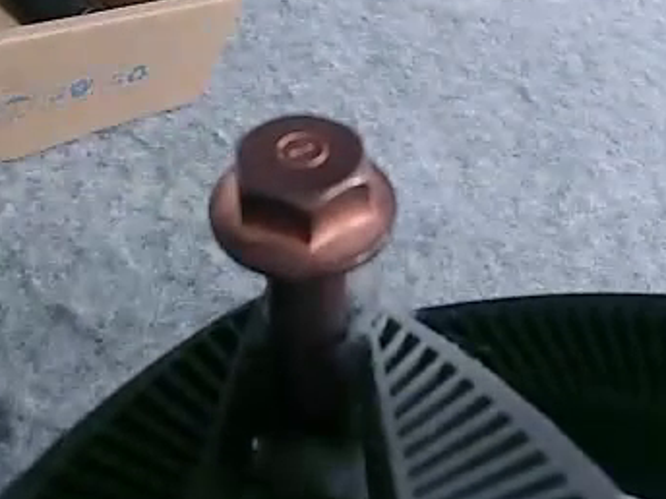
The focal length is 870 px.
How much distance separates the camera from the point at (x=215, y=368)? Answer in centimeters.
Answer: Roughly 11.6 cm
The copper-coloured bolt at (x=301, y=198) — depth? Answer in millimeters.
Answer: Roughly 99 mm
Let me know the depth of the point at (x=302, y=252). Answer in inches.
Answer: Roughly 4.0 in
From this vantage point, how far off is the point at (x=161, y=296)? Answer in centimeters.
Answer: Roughly 24.4 cm
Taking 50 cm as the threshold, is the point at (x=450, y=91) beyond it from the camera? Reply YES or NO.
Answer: NO
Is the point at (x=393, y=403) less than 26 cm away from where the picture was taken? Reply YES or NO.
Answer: YES
